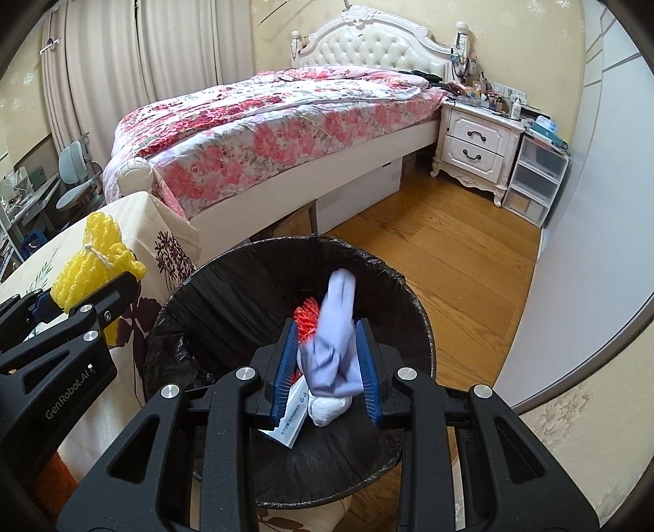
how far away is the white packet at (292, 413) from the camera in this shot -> I'd estimate 0.213 m.
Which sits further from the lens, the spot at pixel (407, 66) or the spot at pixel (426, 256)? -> The farther one is the spot at pixel (407, 66).
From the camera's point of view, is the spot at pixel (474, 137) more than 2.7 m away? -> No.
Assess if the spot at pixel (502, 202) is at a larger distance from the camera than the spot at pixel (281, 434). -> Yes.
